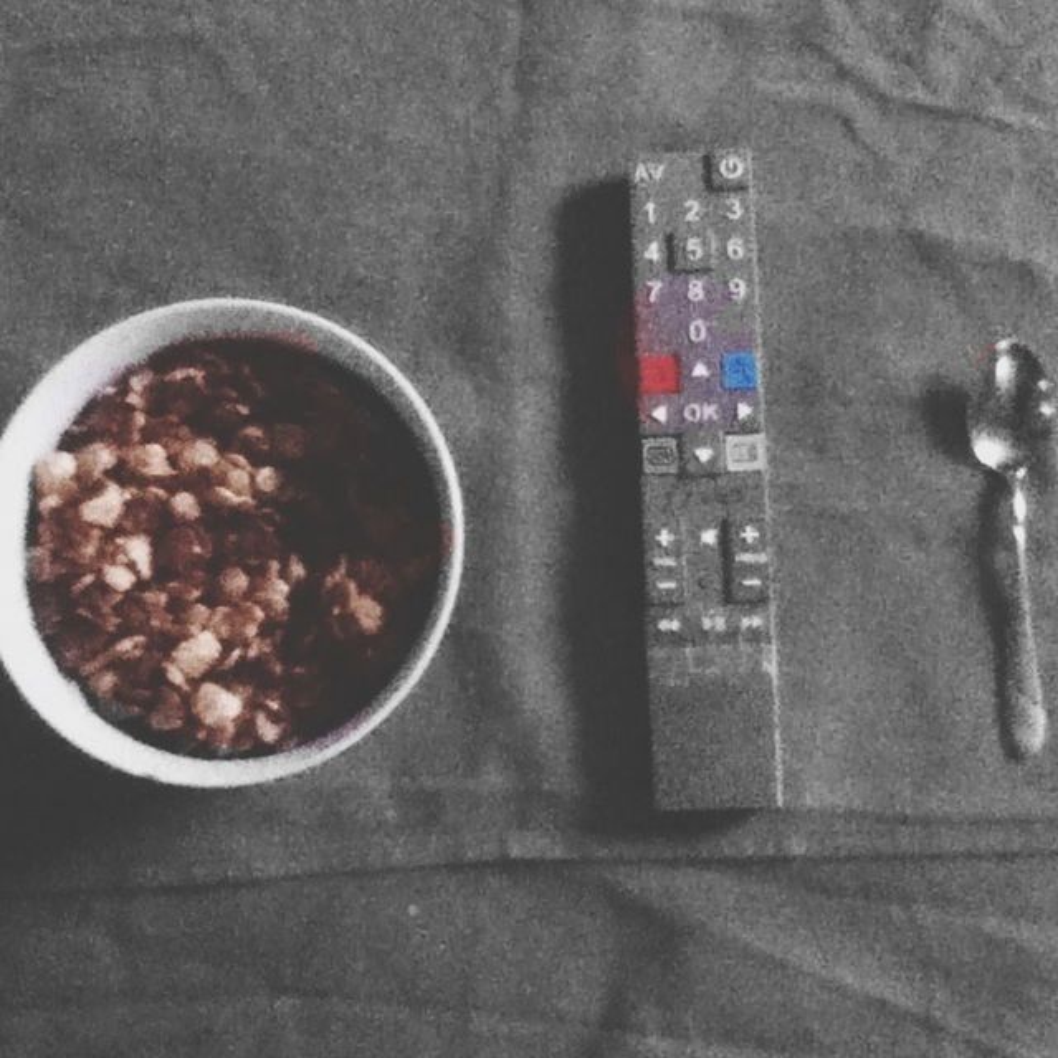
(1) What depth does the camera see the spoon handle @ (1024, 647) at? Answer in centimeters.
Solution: 75.5 cm
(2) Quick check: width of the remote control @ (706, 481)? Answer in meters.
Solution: 0.038 m
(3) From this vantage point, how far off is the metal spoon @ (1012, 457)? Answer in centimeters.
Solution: 76.1 cm
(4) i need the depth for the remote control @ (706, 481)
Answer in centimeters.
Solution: 75.5 cm
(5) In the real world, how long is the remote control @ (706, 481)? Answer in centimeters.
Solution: 20.1 cm
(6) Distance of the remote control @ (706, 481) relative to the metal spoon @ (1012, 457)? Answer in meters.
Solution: 0.096 m
